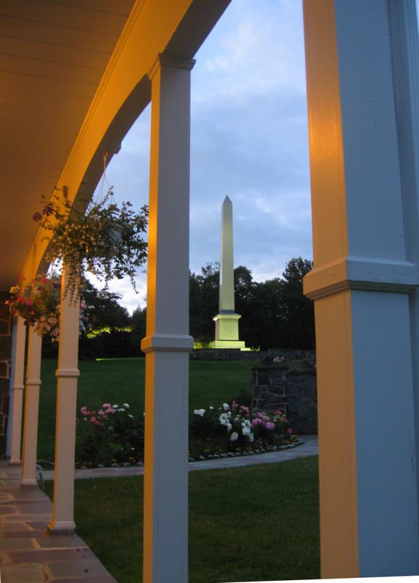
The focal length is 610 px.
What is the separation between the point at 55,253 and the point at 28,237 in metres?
2.91

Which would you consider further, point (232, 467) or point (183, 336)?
point (232, 467)

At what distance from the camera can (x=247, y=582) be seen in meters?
3.20

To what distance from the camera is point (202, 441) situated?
28.3ft

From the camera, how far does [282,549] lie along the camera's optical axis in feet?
12.6

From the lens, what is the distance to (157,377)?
2.10 metres

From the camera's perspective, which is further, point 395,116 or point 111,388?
point 111,388

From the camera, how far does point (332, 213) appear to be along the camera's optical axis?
1.10 meters

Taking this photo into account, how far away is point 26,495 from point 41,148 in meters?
3.42

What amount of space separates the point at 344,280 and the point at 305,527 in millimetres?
3807

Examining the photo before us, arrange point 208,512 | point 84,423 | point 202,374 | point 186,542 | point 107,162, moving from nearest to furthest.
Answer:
point 186,542 < point 107,162 < point 208,512 < point 84,423 < point 202,374

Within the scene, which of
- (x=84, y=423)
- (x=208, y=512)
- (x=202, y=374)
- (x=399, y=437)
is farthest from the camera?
(x=202, y=374)

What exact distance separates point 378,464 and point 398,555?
15 cm

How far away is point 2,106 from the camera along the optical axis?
11.5ft

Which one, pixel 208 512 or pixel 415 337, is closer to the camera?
pixel 415 337

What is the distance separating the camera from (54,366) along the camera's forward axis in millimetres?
19047

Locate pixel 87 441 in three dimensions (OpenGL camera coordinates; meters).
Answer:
(-1.62, -1.98, -8.06)

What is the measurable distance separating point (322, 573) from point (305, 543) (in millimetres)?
3132

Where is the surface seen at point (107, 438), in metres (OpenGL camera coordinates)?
(-1.35, -1.95, -8.09)

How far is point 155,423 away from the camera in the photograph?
6.81 ft

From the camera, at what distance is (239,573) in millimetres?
3363

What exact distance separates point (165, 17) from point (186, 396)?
139cm

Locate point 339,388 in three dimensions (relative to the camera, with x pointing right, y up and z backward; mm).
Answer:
(226, -169, -1057)
